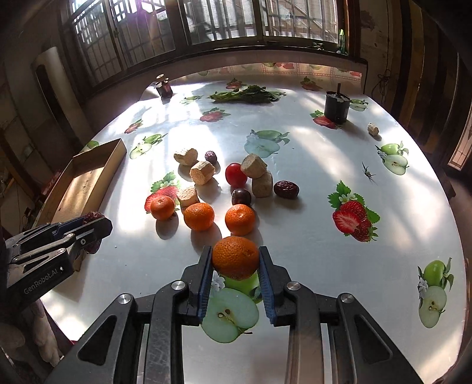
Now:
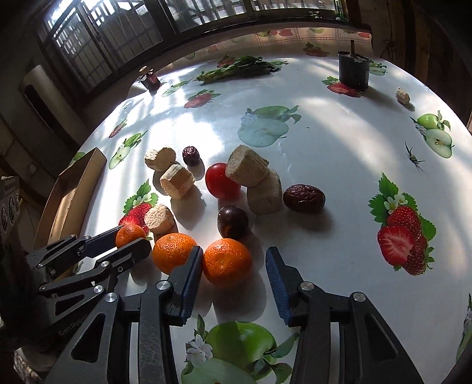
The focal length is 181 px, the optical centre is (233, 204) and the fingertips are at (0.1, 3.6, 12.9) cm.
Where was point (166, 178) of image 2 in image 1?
[197, 168]
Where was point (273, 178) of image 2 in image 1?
[268, 175]
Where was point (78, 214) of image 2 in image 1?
[101, 191]
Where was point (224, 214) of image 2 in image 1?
[237, 192]
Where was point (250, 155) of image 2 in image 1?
[257, 159]
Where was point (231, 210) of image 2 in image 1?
[242, 191]
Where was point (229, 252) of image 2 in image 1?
[243, 210]
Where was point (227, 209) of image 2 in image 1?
[239, 190]
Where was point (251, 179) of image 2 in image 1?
[257, 173]
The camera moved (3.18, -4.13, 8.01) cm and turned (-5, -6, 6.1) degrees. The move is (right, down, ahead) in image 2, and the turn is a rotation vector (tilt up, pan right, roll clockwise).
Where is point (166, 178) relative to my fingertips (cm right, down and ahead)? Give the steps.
Same point in image 1: (197, 168)
Lens distortion: small
Without the rotation = (197, 168) rotated by (5, 6, -6.1) degrees = (211, 155)
Shift in x = 211 - 166 = 45 px
Pixels from centre = 211 - 233 = -22 px
Depth = (focal length * move right - pixels from centre * move ahead) / shift = (181 * 3.18 - (-22) * 8.01) / 45 = (575.58 - (-176.22)) / 45 = 751.8 / 45 = 16.7 cm
Right of the camera ≈ -6.5 cm
Down from the camera ≈ -2.5 cm
From the fingertips = (right, down, depth) - fingertips = (-6.5, -2.5, 16.7) - (0.1, 3.6, 12.9) = (-6.6, -6.1, 3.8) cm
Is that point where the fingertips would close? no
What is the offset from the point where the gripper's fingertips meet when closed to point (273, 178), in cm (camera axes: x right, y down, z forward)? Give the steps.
Same point in image 1: (268, 175)
Lens distortion: small
Without the rotation = (268, 175) rotated by (5, 6, -6.1) degrees = (285, 153)
Shift in y = 153 - 178 = -25 px
Pixels from centre = 153 - 204 = -51 px
Depth = (focal length * move down - pixels from centre * move ahead) / shift = (181 * (-4.13) - (-51) * 8.01) / (-25) = (-747.53 - (-408.51)) / (-25) = -339.02 / (-25) = 13.6 cm
Right of the camera = (x - centre x) * depth / focal length = (273 - 233) * 13.6 / 181 = 3.0 cm
Down from the camera = (y - centre y) * depth / focal length = (178 - 204) * 13.6 / 181 = -2.0 cm
From the fingertips = (right, down, depth) - fingertips = (3.0, -2.0, 13.6) - (0.1, 3.6, 12.9) = (2.9, -5.6, 0.7) cm
Is that point where the fingertips would close? no
